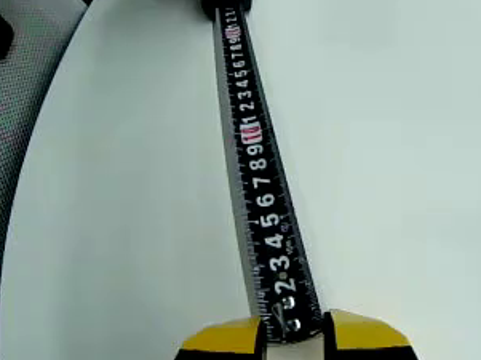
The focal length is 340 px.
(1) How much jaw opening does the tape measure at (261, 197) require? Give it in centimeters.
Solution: Somewhere near 2.5 cm.
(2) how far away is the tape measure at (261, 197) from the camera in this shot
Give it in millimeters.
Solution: 156 mm from the camera.
